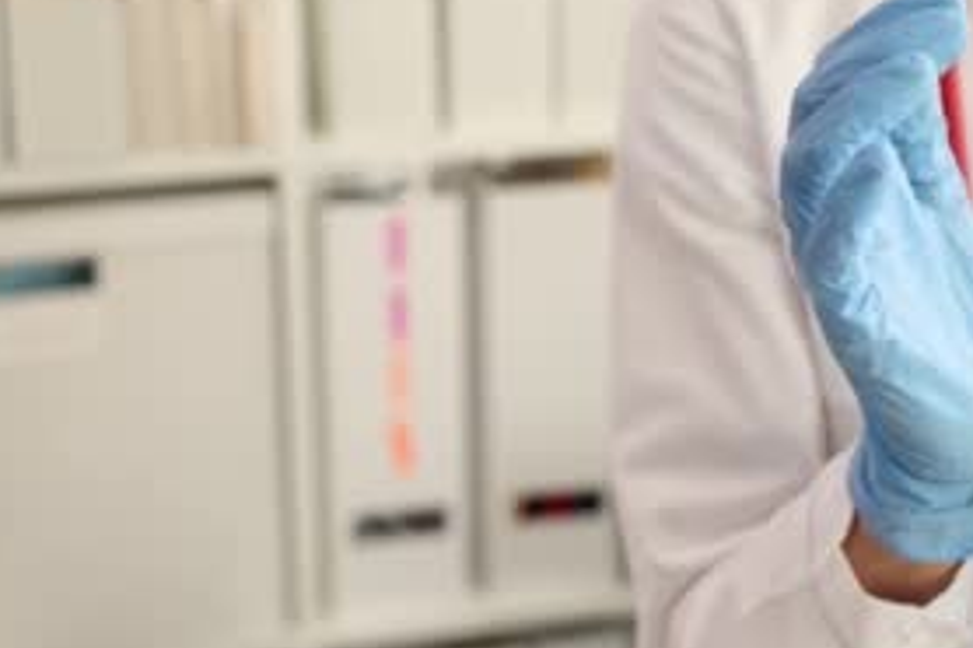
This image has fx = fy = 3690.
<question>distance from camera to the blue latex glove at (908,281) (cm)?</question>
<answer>132.8 centimetres</answer>
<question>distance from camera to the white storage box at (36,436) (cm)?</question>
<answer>237.8 centimetres</answer>
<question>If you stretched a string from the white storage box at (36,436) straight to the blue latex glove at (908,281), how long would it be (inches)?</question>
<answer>45.9 inches</answer>
